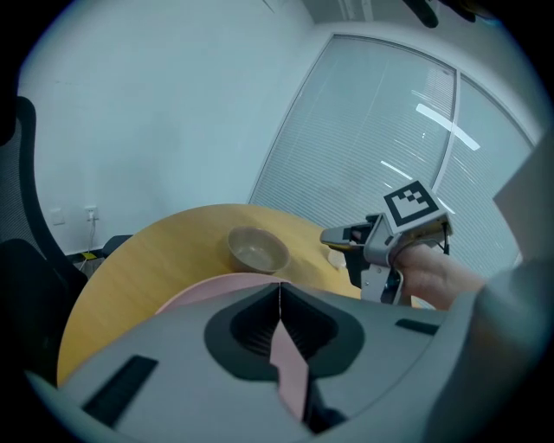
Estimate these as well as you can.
1. distance from the beige bowl near (257,249) to the spot at (387,205) (millimetres)? Reply in plain English.
Just about 244 mm.
2. Please report the distance between the lens and the beige bowl near (257,249). Measure in millimetres. Reply in plain English.
Depth: 277 mm.
3. Compared with the spot at (376,256), is the spot at (281,173) farther from the camera? Reply YES or NO.
YES
4. Which is farther away in this picture, the spot at (387,205) or the spot at (215,150)? Reply in plain English.
The spot at (215,150) lies farther out.
5. What's farther from the viewpoint: the spot at (219,271) or the spot at (278,234)? Reply in plain English.
The more distant is the spot at (278,234).
6. If I'm looking through this camera, how far away is the spot at (221,119) (millimetres)? Reply in plain English.
It's roughly 661 mm from the lens.
7. Determine the distance from the spot at (376,256) to the spot at (219,271). Measure in millimetres. Reply in plain English.
Close to 224 mm.
